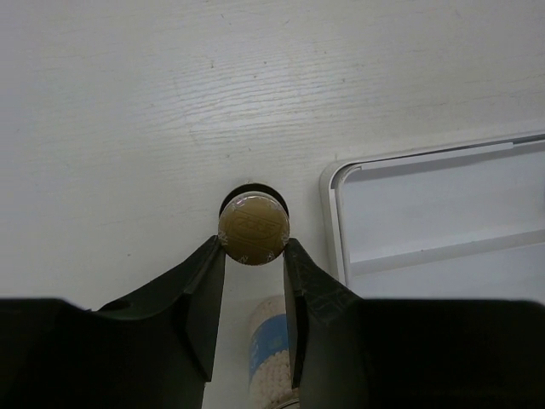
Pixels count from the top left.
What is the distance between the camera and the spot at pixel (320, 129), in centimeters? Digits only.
27.9

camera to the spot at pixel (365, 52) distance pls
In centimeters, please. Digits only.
27.6

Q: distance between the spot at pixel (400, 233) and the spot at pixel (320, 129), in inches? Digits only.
4.4

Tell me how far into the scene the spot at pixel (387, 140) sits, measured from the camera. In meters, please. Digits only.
0.283

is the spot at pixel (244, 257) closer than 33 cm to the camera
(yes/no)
yes

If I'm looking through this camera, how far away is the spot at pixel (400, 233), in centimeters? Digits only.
28.3

